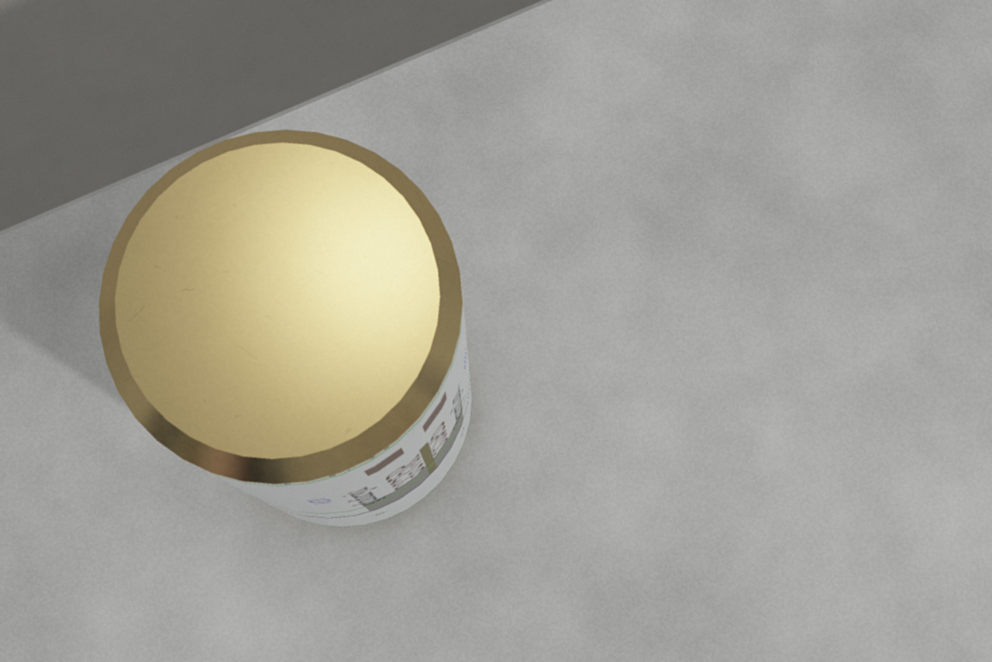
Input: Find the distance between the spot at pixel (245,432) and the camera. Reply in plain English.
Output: Measured from the camera, the spot at pixel (245,432) is 0.24 metres away.
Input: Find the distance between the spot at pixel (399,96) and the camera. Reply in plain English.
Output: Measured from the camera, the spot at pixel (399,96) is 0.38 metres away.
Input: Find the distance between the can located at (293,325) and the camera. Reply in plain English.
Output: Measured from the camera, the can located at (293,325) is 0.24 metres away.
